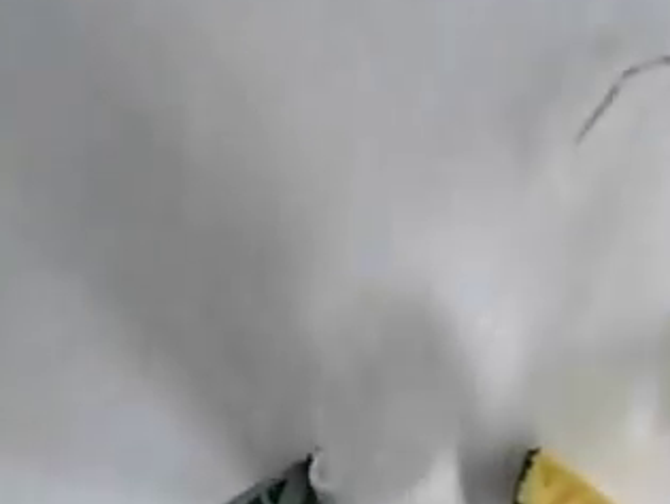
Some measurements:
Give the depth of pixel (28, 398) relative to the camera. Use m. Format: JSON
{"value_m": 0.125}

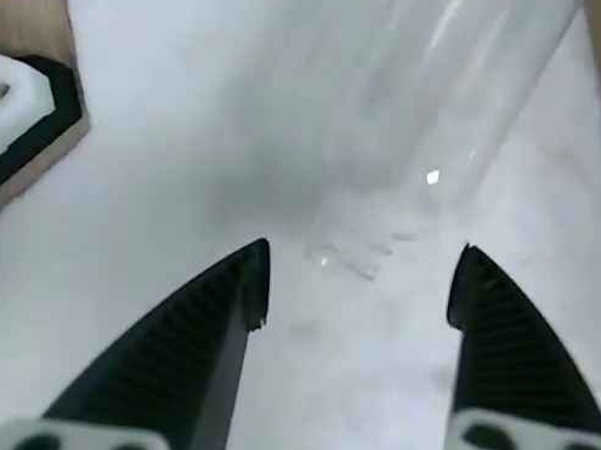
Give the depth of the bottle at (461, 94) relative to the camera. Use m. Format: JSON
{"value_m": 0.164}

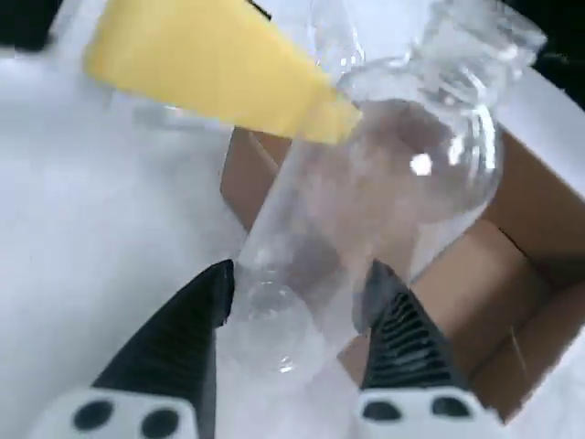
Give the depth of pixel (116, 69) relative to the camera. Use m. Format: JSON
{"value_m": 0.071}

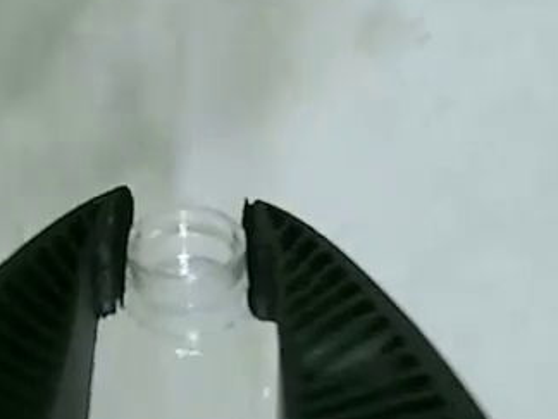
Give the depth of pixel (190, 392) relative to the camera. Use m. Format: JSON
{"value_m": 0.167}

